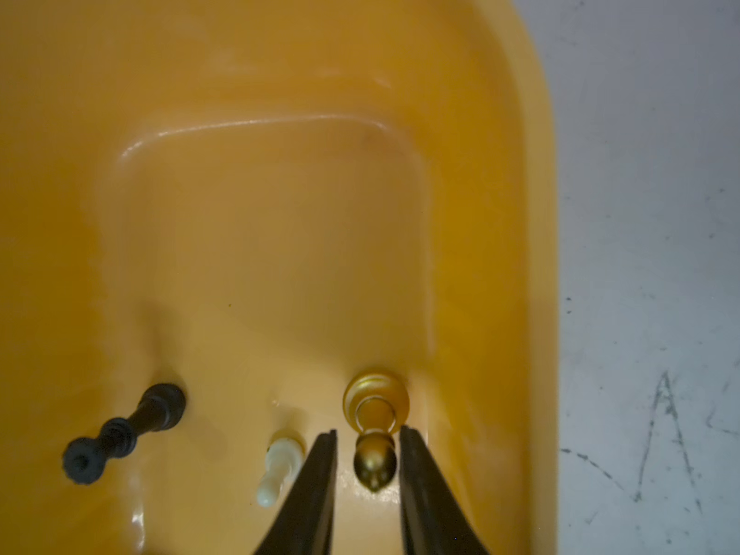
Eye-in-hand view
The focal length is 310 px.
Operator: Estimate depth: the orange-yellow storage box at [261, 216].
Robot: 12.4 centimeters
Operator: What is the depth value of pixel [194, 406]?
Robot: 13.2 centimeters
Operator: What's the distance to pixel [549, 146] from the camera position?
Robot: 5.7 centimeters
Operator: distance camera pixel [601, 190]
Robot: 12.1 centimeters
Operator: Find the depth of pixel [505, 420].
Robot: 7.4 centimeters
Operator: What distance separates pixel [10, 415] from the camera?
Robot: 9.9 centimeters
